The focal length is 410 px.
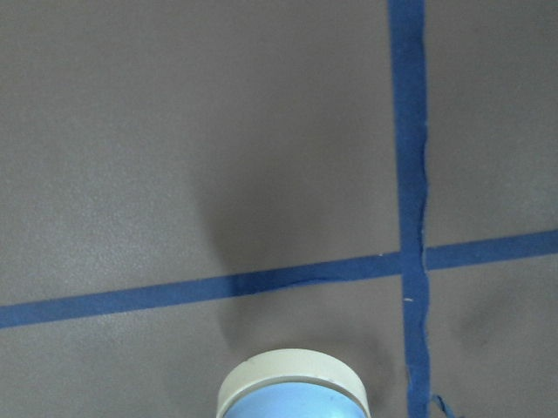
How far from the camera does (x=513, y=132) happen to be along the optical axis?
13.6cm

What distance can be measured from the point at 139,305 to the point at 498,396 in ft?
0.526

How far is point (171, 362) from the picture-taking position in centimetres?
17.3

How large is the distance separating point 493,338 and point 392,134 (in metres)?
0.099

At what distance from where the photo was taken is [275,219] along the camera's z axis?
149mm

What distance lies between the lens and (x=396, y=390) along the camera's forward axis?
178mm

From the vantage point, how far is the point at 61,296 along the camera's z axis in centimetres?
15.9

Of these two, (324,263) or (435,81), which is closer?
(435,81)

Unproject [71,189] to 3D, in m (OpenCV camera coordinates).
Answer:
(-0.073, -0.008, 0.142)

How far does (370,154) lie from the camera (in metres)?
0.138

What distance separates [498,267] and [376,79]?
0.285 ft

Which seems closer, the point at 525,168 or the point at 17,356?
the point at 525,168

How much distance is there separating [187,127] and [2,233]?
83 mm

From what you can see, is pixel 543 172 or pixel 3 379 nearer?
pixel 543 172

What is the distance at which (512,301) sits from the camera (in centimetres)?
16.0

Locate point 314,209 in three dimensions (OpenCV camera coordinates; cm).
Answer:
(1.3, -0.1, 14.7)

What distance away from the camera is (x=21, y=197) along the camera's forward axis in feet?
0.470

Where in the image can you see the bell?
[292, 394]
